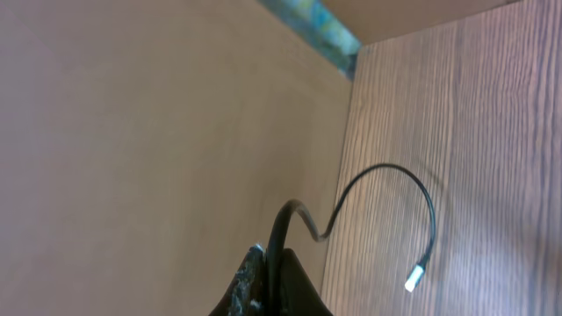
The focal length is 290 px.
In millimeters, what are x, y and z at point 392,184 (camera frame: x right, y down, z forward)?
(170, 42, 424)

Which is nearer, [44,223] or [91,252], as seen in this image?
[44,223]

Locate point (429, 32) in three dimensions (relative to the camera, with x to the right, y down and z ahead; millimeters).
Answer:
(233, -191, 436)

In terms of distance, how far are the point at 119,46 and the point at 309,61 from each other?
0.917ft

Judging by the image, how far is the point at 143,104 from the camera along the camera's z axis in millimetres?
278

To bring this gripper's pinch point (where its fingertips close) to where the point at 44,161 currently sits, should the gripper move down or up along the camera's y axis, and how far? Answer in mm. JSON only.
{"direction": "up", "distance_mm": 31}

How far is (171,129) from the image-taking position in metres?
0.30

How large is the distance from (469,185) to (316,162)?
0.688ft

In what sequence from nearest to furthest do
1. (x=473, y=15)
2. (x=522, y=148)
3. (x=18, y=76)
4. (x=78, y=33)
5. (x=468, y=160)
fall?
(x=18, y=76) → (x=78, y=33) → (x=522, y=148) → (x=468, y=160) → (x=473, y=15)

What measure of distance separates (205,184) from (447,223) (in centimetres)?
30.6

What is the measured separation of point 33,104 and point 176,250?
18.0cm

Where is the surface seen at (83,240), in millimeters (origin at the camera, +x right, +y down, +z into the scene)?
(-167, 72, 242)

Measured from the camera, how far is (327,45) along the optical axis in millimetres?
491

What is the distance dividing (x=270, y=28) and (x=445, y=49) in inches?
10.13

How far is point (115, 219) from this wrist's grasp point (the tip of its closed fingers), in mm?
222

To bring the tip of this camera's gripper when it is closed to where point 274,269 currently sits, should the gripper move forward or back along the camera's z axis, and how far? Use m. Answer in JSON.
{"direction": "back", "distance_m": 0.019}

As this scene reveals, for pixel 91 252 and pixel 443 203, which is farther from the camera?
pixel 443 203

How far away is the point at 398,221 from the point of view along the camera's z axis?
0.41m

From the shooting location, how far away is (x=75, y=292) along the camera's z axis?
0.24 m

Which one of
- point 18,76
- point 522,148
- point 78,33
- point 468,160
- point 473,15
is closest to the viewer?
point 18,76

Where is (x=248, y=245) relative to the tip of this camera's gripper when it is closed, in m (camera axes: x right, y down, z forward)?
(-0.038, 0.079, 0.268)

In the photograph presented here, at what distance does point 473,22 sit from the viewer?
1.291 ft

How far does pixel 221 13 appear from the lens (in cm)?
34.2

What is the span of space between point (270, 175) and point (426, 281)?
243 mm

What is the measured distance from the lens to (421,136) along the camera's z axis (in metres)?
0.41

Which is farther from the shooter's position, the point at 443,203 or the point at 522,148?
the point at 443,203

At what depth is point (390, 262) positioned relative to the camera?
0.40 m
